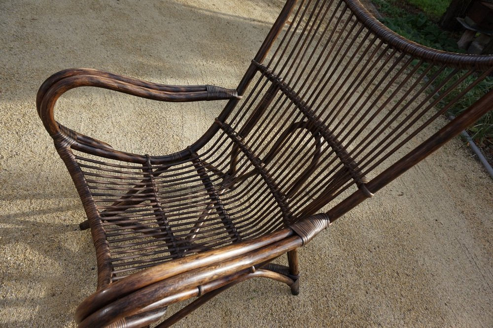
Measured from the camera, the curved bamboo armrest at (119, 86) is 1.4 metres away.
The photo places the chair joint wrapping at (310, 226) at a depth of 1.4 metres.
